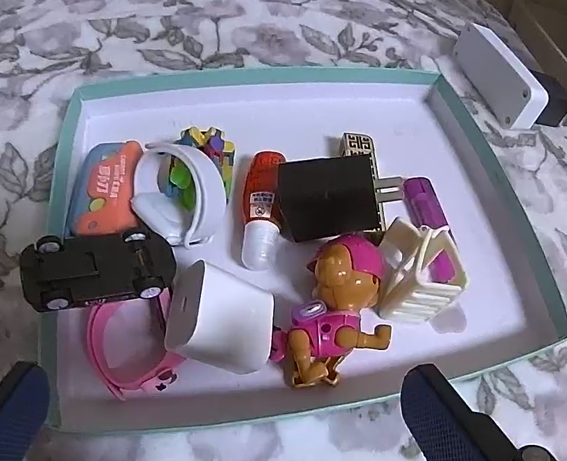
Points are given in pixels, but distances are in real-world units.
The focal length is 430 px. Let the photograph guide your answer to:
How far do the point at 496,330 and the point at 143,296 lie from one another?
207mm

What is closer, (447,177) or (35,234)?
(35,234)

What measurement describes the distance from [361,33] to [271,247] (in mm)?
261

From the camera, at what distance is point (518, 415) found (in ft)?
0.689

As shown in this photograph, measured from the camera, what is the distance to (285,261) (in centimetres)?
24.2

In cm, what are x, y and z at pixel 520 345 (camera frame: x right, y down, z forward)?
(15.2, 7.0, 23.4)

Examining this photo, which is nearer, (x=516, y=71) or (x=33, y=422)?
(x=33, y=422)

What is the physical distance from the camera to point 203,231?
0.704 feet

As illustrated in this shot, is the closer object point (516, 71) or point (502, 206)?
point (502, 206)

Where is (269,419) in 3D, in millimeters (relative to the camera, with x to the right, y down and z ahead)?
(-4, 80, 169)

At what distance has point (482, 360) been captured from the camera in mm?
226

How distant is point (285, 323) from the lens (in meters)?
0.222

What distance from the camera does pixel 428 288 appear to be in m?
0.193

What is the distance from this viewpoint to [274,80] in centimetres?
30.1

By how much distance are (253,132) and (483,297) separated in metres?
0.190

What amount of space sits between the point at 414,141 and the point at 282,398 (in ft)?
0.699

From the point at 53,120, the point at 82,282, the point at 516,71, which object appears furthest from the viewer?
the point at 516,71

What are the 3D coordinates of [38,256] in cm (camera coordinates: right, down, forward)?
(-11.0, 1.2, 16.9)

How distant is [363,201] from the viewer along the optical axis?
0.215 meters

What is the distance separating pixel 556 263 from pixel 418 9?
0.319m

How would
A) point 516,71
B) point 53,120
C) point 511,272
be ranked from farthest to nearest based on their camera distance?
point 516,71 > point 53,120 > point 511,272

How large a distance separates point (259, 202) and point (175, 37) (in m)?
0.215

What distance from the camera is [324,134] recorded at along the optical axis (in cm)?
30.2
